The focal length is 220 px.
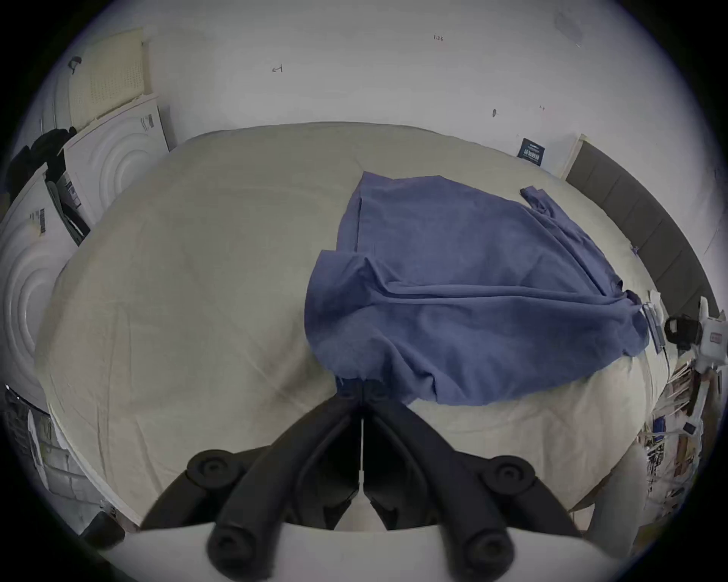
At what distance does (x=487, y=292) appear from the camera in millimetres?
200

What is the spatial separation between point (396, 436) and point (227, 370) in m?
0.150

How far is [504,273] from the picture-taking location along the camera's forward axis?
224mm

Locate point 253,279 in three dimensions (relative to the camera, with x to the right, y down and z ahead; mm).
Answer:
(-111, -12, 198)

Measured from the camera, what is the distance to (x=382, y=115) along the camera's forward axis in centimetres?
71.0

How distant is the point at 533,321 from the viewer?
18.4cm

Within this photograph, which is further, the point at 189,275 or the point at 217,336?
the point at 189,275

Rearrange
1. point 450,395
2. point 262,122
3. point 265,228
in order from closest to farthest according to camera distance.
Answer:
point 450,395 → point 265,228 → point 262,122

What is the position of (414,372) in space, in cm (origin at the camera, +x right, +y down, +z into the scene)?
(3.9, 6.3, 15.7)

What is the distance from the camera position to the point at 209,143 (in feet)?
1.728

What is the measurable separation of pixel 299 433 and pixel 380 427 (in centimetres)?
3.0

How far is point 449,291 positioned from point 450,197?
0.183m

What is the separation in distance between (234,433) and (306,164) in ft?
1.411

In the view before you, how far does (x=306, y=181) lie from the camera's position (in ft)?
1.036

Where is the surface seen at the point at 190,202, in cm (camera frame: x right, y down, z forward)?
(-31.3, -16.2, 28.0)

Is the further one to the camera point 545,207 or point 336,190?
point 545,207

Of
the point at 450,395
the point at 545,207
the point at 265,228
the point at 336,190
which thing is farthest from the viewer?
the point at 545,207

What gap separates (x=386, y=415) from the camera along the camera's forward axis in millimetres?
73

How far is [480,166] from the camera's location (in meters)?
0.486

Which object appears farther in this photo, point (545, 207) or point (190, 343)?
point (545, 207)

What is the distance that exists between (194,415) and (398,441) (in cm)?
16.8

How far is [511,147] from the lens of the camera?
75.2 cm

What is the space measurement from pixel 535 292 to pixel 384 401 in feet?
0.753
